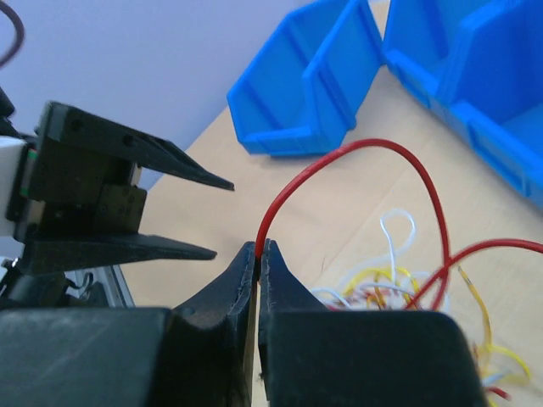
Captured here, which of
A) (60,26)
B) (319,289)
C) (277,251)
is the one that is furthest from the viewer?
(60,26)

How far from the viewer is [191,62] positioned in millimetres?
737

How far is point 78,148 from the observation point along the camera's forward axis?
8.33 inches

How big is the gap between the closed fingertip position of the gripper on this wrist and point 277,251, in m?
0.019

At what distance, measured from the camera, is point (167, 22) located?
27.04 inches

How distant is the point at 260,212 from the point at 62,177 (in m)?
0.275

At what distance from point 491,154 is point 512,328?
137 mm

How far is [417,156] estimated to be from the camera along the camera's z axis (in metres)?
0.360

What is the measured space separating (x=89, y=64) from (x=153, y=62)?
123 millimetres

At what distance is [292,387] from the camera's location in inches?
1.16

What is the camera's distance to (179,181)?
664 millimetres

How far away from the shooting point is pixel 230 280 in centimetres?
9.8

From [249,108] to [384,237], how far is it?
0.918ft

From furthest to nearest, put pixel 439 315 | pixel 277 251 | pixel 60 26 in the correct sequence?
pixel 60 26 > pixel 277 251 > pixel 439 315

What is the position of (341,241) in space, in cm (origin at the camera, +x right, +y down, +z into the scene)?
(7.1, 3.7, 35.1)

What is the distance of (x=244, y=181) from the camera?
52.4cm

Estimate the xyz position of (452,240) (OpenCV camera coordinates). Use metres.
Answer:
(0.153, 0.029, 0.284)

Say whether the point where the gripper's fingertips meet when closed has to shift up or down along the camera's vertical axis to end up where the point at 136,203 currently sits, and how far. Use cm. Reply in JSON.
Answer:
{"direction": "up", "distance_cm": 2.2}

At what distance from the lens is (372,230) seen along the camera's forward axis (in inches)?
13.25

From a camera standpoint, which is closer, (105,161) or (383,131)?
(105,161)

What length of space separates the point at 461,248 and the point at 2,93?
0.366 meters

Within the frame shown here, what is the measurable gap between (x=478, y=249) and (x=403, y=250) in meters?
0.061

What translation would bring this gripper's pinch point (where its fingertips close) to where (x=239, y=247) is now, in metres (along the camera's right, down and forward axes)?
(-0.038, 0.034, 0.288)

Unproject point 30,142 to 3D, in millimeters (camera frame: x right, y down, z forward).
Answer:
(-151, -40, 205)

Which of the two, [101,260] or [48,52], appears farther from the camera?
[48,52]

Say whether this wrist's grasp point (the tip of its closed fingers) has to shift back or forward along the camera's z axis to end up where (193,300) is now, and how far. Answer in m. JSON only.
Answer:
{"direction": "back", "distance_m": 0.065}

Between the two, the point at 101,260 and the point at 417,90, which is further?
the point at 417,90
